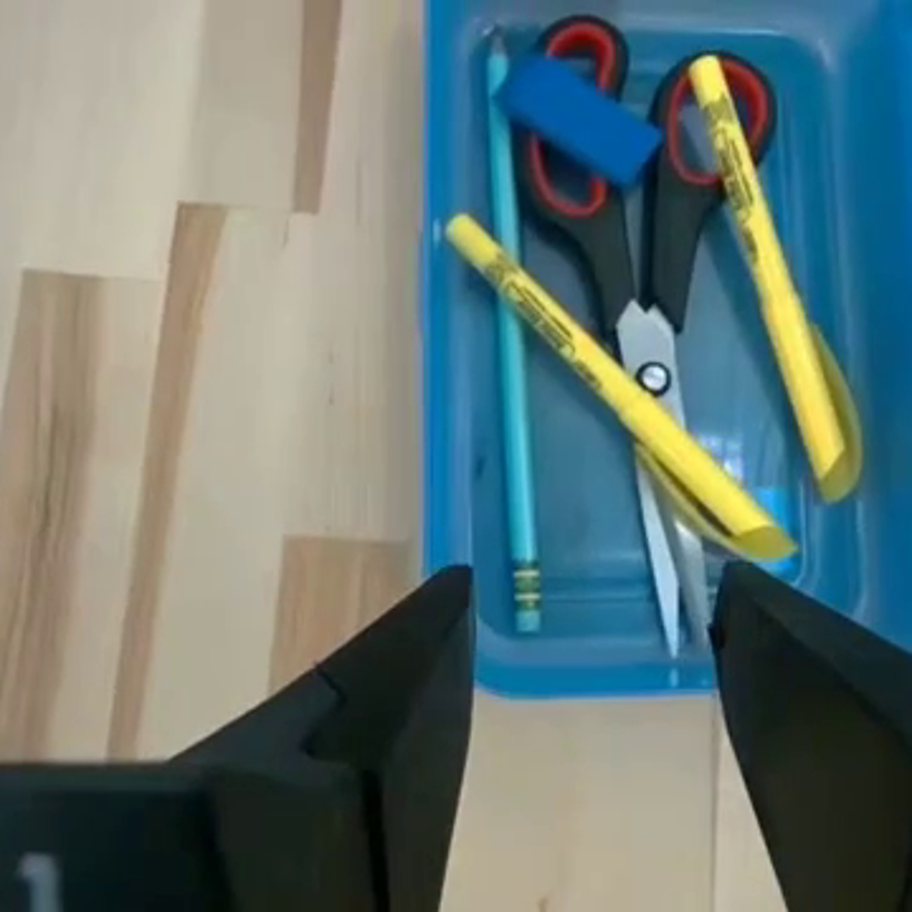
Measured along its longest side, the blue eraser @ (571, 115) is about 50 millimeters.
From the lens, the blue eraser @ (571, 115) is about 244 millimeters away.
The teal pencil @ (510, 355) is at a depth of 245 millimeters.
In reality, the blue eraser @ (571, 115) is 22 millimeters wide.
